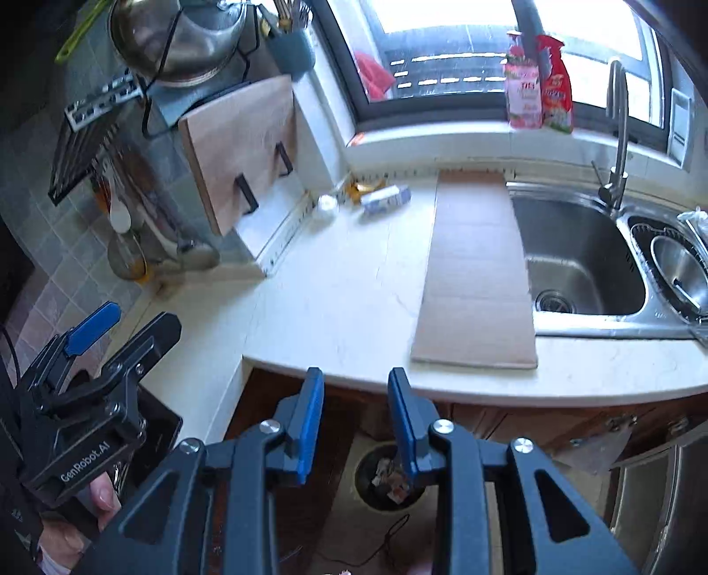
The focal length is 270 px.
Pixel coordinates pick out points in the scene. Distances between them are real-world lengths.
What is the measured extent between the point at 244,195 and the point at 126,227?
29.3cm

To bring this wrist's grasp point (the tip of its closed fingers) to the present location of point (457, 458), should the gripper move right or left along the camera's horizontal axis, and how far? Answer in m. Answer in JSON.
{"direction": "right", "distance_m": 0.028}

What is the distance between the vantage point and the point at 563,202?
46.2 centimetres

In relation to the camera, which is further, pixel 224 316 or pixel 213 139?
pixel 224 316

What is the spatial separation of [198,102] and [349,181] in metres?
0.47

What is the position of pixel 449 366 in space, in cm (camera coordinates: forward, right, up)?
(31.9, 12.0, -7.9)

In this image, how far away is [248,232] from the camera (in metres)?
0.52

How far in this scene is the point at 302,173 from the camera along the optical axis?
0.64 m

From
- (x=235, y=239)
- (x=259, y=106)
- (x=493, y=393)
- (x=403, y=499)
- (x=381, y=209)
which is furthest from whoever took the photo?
(x=403, y=499)

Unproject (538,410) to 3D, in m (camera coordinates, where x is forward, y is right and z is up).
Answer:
(0.342, 0.300, -0.174)

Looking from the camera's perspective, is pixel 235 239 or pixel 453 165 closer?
pixel 235 239

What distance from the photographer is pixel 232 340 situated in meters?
0.47

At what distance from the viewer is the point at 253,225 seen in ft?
1.74

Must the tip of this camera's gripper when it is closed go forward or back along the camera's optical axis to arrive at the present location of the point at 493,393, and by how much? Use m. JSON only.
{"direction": "forward", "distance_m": 0.150}

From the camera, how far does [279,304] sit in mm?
493

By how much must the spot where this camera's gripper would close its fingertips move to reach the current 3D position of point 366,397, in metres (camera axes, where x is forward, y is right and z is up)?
(0.312, 0.019, -0.123)

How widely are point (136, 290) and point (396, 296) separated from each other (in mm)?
811

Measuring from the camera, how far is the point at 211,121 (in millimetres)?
290

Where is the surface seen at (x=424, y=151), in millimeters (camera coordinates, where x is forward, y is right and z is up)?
(599, 179, 390)

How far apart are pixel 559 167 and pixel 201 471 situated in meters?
0.80

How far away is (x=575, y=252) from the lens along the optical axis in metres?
0.53

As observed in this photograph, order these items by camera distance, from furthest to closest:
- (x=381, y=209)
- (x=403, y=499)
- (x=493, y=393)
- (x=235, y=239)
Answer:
(x=403, y=499) > (x=381, y=209) > (x=235, y=239) > (x=493, y=393)

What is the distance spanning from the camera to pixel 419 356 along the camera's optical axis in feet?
1.10

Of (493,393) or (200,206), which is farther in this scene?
(200,206)

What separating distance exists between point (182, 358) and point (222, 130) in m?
0.46

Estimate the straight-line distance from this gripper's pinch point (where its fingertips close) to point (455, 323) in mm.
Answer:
257

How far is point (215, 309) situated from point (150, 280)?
1.360 feet
